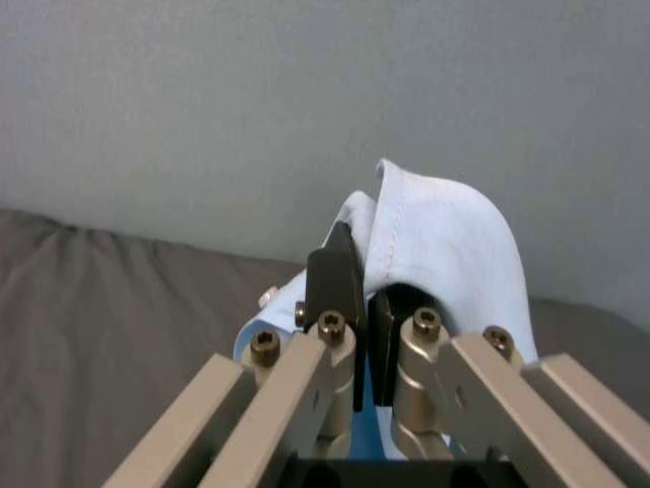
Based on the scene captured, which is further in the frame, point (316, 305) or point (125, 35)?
point (125, 35)

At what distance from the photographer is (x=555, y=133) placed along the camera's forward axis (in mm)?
393

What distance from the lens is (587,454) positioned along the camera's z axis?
5.6cm

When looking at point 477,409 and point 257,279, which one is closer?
point 477,409

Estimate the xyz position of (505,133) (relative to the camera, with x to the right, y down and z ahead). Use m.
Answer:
(0.226, -0.103, 0.396)

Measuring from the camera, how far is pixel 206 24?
13.56 inches

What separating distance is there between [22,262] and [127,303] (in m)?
0.15

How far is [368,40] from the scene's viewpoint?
0.34 metres

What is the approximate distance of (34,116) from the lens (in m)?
0.41

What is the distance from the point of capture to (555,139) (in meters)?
0.40

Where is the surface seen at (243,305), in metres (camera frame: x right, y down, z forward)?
(-0.107, 0.062, 0.453)

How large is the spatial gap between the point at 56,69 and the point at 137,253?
7.82 inches

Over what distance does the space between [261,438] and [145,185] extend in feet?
1.55

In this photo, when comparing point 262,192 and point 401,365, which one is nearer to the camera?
point 401,365

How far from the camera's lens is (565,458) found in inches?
2.18

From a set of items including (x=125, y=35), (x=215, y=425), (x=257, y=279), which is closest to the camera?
(x=215, y=425)

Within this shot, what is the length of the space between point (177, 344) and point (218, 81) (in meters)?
0.24

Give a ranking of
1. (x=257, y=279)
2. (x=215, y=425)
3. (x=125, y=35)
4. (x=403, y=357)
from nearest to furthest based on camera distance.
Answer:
1. (x=215, y=425)
2. (x=403, y=357)
3. (x=125, y=35)
4. (x=257, y=279)

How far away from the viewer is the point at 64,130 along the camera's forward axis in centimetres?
41.6

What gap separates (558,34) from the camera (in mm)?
334

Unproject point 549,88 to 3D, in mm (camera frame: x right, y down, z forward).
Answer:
(259, -133, 364)

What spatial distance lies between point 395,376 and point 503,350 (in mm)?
32

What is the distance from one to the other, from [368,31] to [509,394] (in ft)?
1.10
